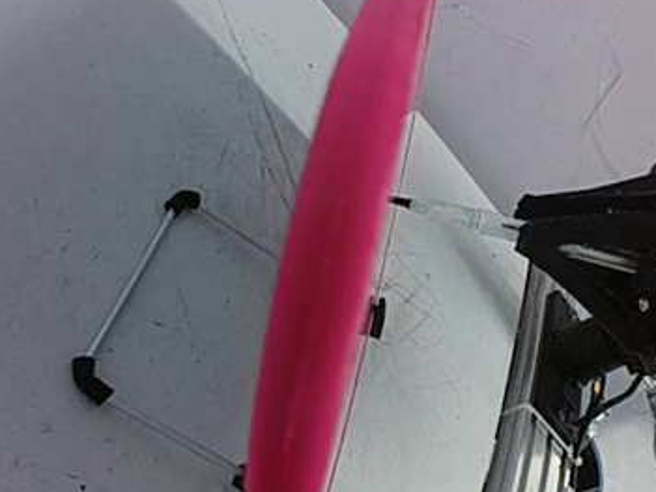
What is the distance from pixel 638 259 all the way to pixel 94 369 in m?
0.256

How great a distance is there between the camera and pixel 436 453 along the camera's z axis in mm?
457

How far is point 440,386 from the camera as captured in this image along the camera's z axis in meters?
0.500

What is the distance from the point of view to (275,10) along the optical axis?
0.608m

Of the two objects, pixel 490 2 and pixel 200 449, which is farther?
pixel 490 2

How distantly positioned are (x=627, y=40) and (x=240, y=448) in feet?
1.933

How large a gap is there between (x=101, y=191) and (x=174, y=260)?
6.0 cm

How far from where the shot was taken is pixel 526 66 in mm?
689

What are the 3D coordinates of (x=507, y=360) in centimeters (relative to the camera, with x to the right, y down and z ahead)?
(17.6, 11.1, 60.2)

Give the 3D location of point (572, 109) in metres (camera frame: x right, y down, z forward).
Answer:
(0.286, -0.156, 0.693)

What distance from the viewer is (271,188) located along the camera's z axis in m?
0.467

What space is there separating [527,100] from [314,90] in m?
0.278

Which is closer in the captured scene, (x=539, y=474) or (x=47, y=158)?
(x=47, y=158)

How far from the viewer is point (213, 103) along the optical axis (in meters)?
0.465

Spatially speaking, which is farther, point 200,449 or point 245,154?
point 245,154

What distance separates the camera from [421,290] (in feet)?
1.794

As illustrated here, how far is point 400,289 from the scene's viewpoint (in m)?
0.526
